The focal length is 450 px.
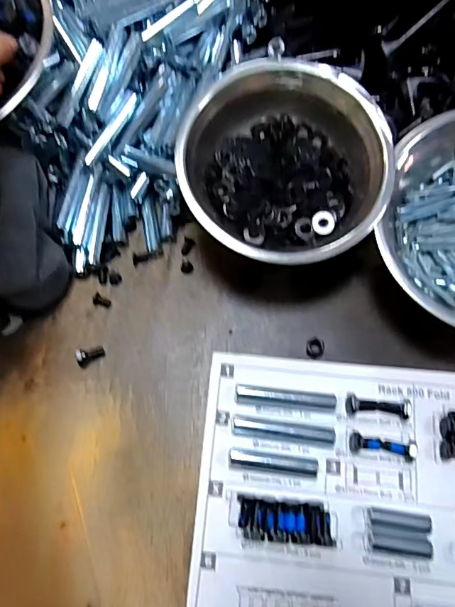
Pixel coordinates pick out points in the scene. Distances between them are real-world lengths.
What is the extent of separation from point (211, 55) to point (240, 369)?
0.325m

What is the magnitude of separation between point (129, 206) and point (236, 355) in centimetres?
19.7

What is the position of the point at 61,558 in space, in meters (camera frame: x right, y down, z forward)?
(-0.141, 0.216, 0.369)

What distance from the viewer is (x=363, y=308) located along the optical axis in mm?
441

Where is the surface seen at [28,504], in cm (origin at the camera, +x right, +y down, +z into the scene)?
(-17.6, 17.7, 38.4)

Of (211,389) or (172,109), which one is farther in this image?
(172,109)

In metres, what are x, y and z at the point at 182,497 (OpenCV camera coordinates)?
(-0.039, 0.168, 0.382)

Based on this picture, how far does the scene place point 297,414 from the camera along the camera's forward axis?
402 millimetres

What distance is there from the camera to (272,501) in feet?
1.213

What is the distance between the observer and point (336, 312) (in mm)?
443

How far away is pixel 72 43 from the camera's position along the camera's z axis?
1.489 feet

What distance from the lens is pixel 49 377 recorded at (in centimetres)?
42.3

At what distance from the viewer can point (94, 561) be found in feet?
1.210

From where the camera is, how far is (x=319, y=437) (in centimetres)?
39.5

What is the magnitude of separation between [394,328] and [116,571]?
33.0 cm

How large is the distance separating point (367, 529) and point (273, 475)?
0.086 m

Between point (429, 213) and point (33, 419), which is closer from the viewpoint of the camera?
point (33, 419)

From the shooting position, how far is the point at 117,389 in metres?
0.417

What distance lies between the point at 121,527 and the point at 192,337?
178mm

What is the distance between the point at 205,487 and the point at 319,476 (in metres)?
0.098

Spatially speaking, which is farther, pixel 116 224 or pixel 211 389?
pixel 116 224
